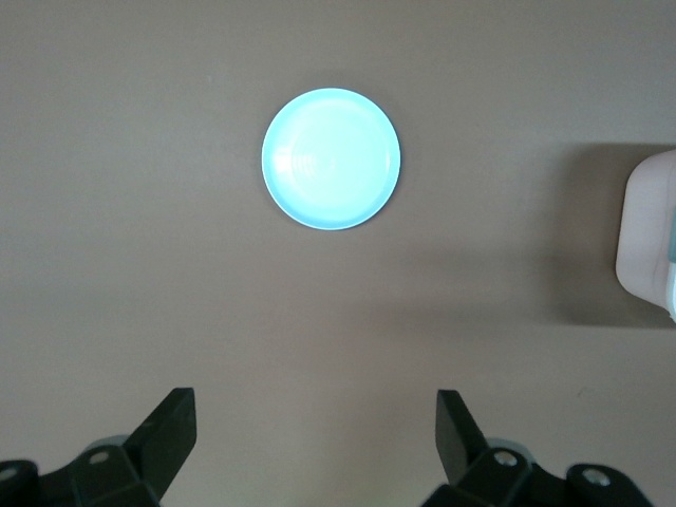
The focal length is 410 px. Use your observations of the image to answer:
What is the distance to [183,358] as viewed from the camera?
610 mm

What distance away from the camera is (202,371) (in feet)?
2.01

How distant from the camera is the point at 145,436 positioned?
11.6 cm

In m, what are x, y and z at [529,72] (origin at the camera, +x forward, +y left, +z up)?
(0.542, -0.252, 0.248)

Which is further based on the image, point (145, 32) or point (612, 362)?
point (612, 362)

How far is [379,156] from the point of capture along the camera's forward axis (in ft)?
1.82

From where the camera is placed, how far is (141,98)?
0.56 metres

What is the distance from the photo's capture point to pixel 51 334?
23.96 inches

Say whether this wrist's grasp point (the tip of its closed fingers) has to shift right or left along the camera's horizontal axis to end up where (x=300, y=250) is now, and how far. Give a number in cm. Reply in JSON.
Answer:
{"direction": "left", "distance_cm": 4.8}

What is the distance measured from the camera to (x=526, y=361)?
600mm

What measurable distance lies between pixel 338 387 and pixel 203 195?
0.34 meters

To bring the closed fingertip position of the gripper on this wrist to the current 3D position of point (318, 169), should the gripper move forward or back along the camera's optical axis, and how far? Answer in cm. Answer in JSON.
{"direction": "forward", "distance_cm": 39.7}

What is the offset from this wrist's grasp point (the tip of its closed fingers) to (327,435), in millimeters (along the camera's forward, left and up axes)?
(459, 10, -209)

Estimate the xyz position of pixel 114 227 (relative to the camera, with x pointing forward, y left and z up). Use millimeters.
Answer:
(584, 325, 44)

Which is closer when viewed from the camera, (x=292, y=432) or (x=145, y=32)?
(x=145, y=32)

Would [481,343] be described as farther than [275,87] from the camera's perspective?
Yes

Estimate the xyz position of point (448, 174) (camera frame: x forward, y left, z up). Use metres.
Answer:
(0.564, -0.148, 0.115)

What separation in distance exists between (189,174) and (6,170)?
262 millimetres

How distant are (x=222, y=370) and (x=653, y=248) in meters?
0.59

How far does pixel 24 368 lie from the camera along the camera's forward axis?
61.7 cm

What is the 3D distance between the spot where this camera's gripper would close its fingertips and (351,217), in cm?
42.0

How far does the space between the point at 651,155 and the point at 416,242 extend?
33.9 cm

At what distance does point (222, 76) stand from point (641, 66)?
55.9 cm

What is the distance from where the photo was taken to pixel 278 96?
1.816ft

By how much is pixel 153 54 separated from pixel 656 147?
2.277ft
